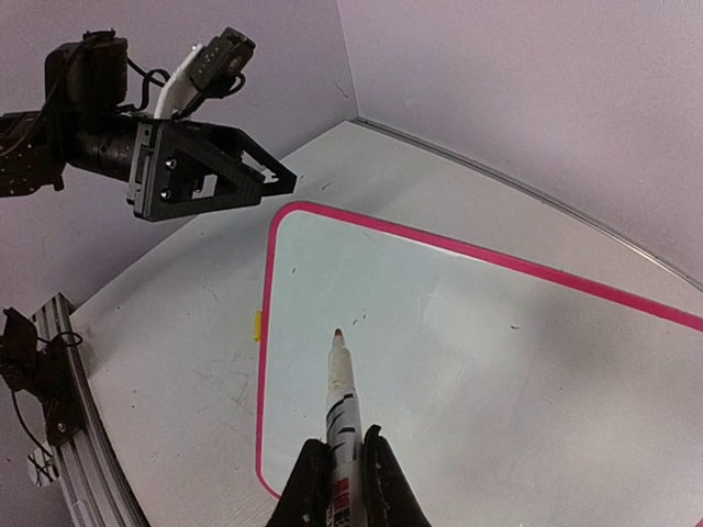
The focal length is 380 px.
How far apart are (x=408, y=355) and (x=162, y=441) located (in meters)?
0.363

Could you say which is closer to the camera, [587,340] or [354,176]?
[587,340]

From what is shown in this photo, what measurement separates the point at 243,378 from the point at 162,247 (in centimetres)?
34.5

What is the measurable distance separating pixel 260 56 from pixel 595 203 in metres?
0.649

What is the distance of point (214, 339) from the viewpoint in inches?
19.39

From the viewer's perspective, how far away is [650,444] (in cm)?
14.1

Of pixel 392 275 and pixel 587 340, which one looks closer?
pixel 587 340

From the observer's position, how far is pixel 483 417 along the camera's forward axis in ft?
0.643

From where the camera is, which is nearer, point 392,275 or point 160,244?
point 392,275

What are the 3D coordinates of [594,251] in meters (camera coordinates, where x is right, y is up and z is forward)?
(0.358, 0.018, 0.458)

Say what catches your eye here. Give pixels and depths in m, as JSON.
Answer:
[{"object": "whiteboard", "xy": [473, 361], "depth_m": 0.194}]

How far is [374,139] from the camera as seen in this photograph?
74.4 cm

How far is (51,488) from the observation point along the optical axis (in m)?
0.353

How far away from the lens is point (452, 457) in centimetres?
20.8

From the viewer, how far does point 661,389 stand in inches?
5.49

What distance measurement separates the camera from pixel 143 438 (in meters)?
0.405

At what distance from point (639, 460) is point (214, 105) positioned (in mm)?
754

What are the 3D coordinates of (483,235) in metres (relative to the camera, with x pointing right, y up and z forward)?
(0.202, 0.042, 0.518)
